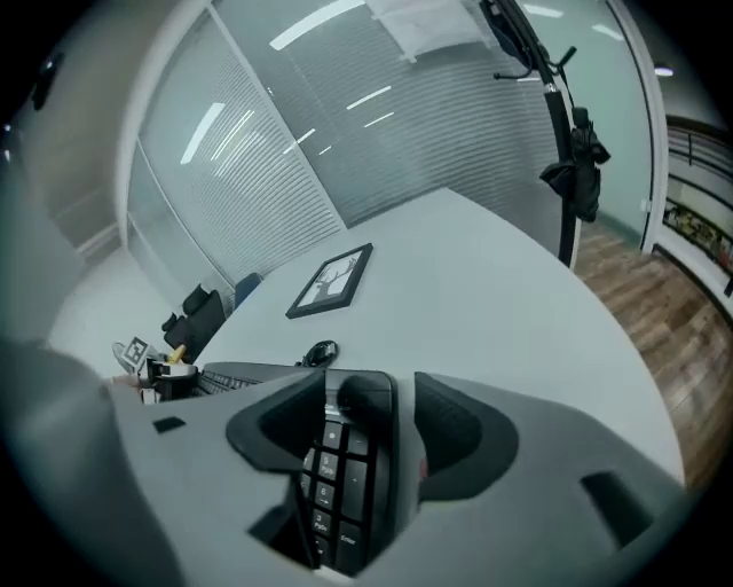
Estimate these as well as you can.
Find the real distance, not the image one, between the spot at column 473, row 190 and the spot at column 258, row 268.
48.8 inches or so.
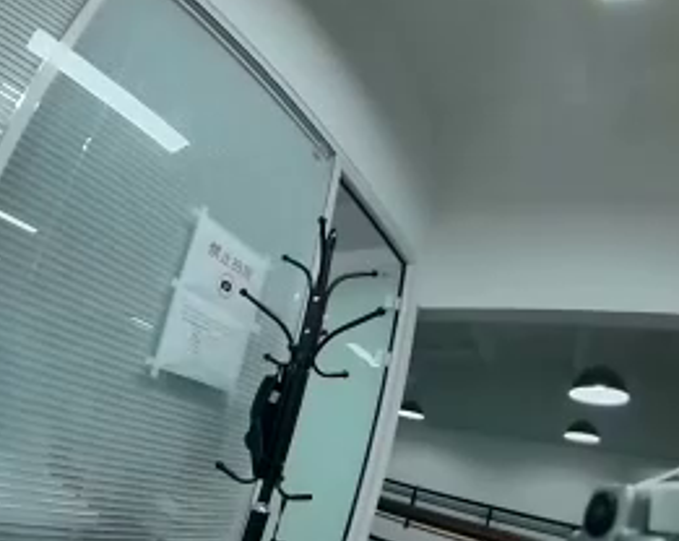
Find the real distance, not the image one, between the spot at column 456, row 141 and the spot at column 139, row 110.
101.5 inches or so.
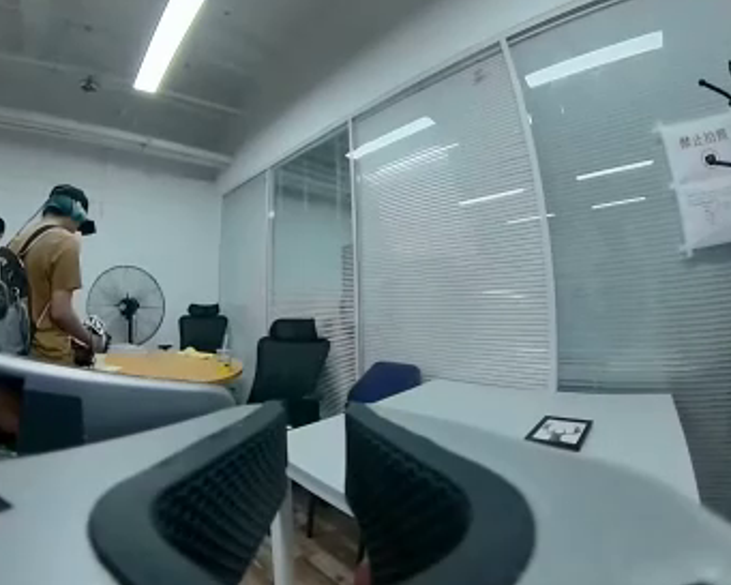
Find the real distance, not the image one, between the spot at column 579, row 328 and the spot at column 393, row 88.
65.0 inches or so.
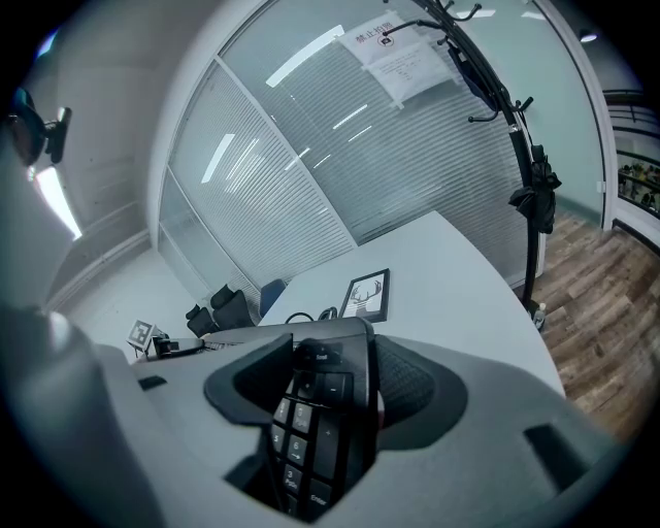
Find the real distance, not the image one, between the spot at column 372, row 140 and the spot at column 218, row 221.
50.2 inches or so.
